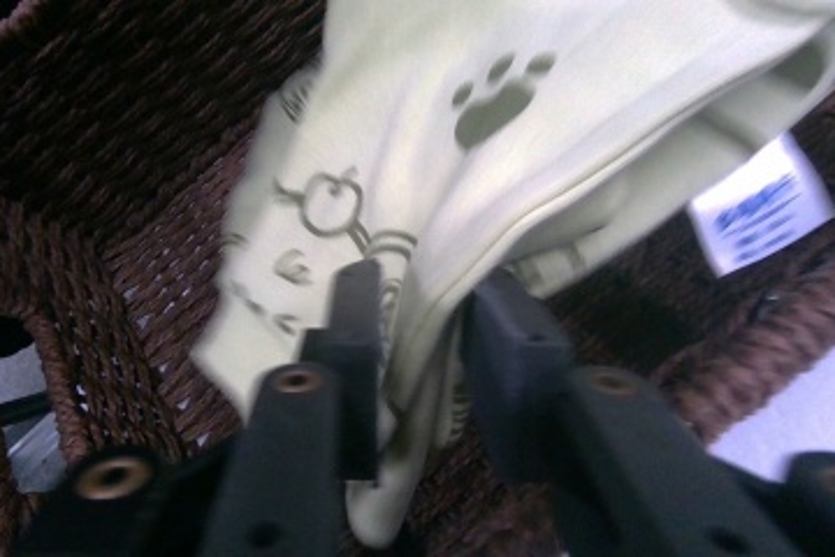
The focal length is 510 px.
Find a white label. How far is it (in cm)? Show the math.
Location: (761, 205)
Opposite edges: (700, 247), (816, 169)
Size in pixels = sqrt((816 - 700)**2 + (247 - 169)**2) = 140 px
Actual size ~ 4.6 cm
Depth = focal length * actual size / size in pixels = 510 * 4.6 / 140 = 16.8 cm
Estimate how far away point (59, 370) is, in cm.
19.0
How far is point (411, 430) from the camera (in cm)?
10.0
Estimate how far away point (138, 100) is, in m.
0.25
